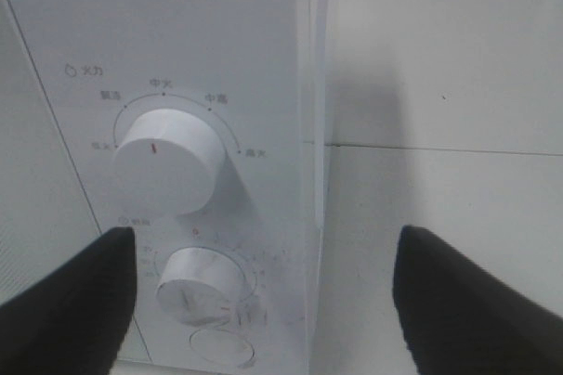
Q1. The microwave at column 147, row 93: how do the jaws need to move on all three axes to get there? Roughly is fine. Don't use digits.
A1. left four centimetres, up three centimetres and forward six centimetres

